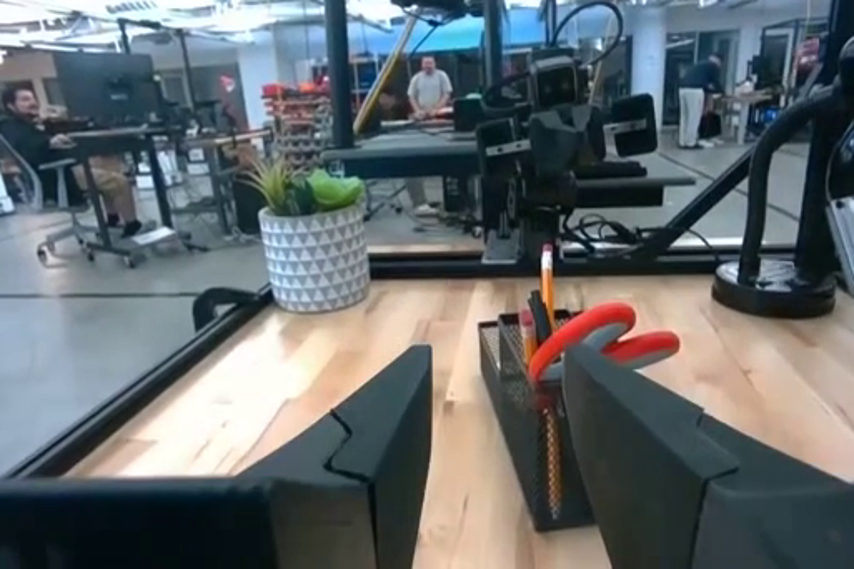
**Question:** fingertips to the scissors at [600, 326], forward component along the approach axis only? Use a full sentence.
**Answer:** Along the tool axis, the scissors at [600, 326] sits beyond the tool tip by 0.155 m.

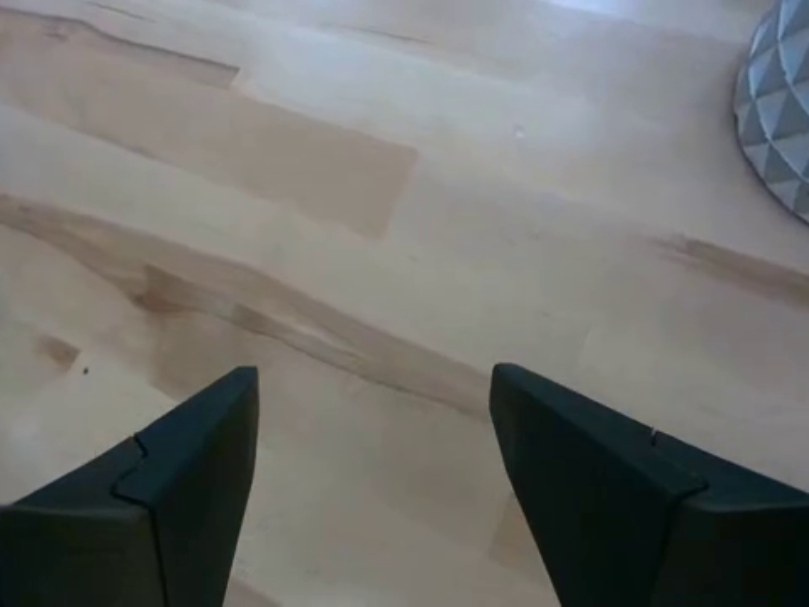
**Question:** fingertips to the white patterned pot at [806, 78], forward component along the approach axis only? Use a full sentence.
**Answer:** Along the tool axis, the white patterned pot at [806, 78] sits beyond the tool tip by 0.084 m.

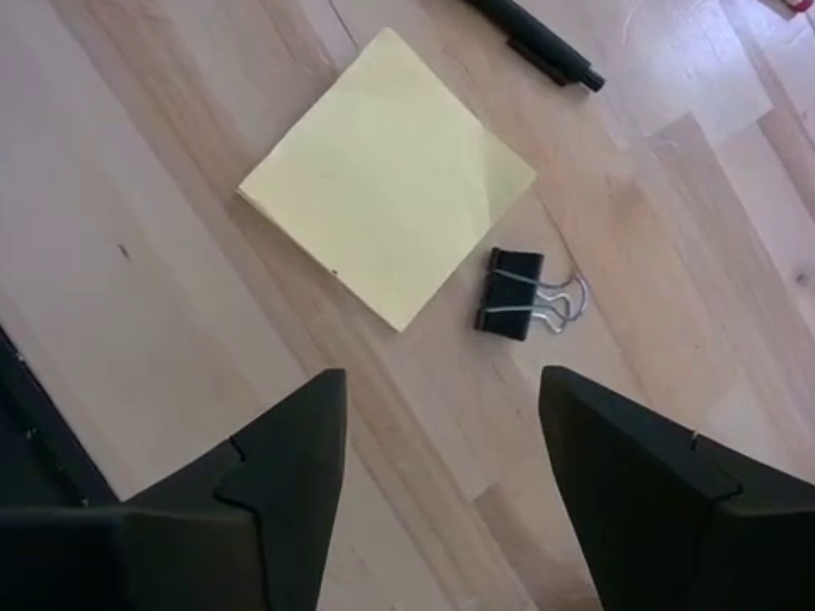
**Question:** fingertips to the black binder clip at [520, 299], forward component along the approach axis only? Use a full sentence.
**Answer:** Along the tool axis, the black binder clip at [520, 299] sits beyond the tool tip by 0.099 m.

